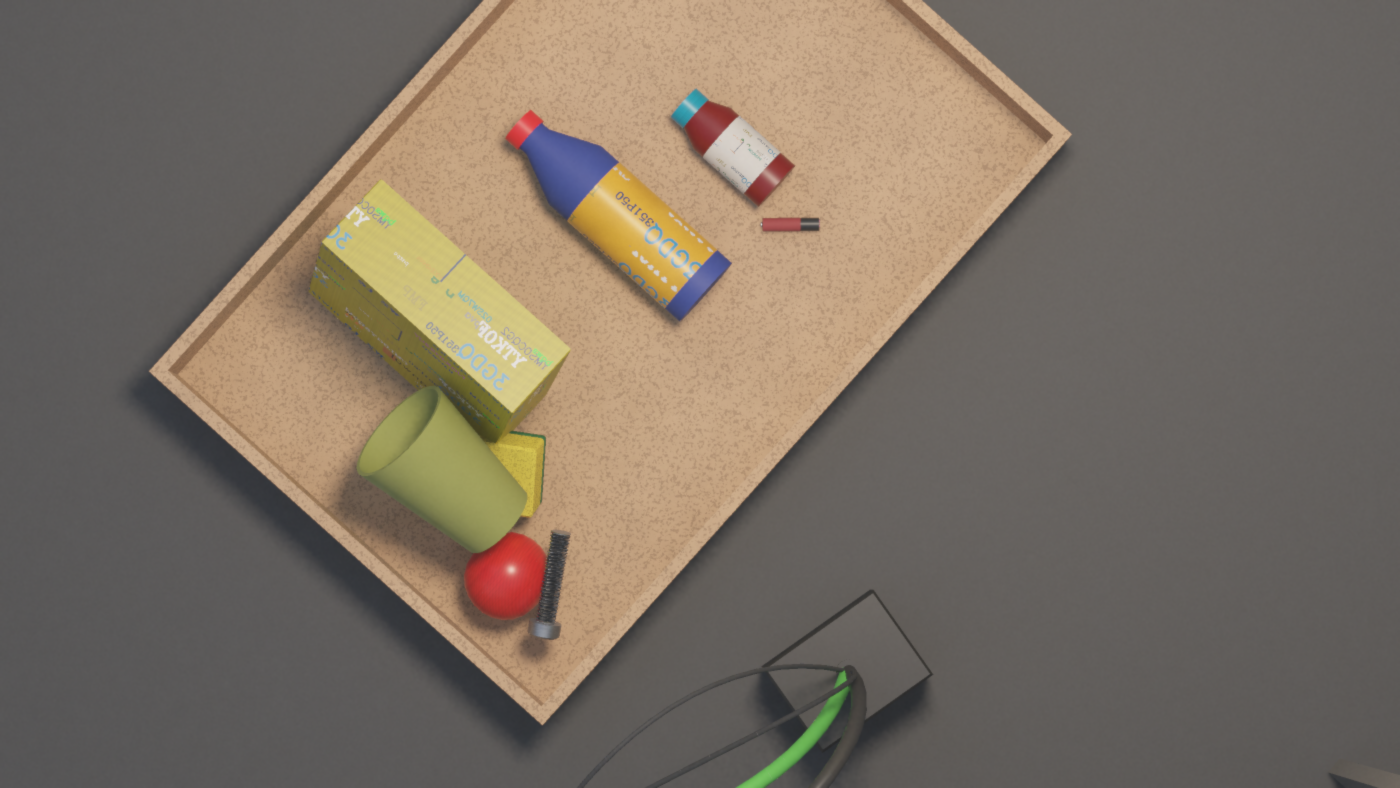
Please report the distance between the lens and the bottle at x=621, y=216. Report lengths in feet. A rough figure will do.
roughly 12 feet
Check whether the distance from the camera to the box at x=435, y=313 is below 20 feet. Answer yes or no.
yes
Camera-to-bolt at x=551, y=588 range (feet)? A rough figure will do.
roughly 12 feet
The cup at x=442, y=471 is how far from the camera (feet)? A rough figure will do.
roughly 12 feet
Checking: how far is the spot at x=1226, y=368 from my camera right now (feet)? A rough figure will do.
roughly 12 feet
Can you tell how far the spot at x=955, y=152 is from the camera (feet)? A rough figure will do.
roughly 12 feet
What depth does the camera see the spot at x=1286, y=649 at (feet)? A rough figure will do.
roughly 12 feet
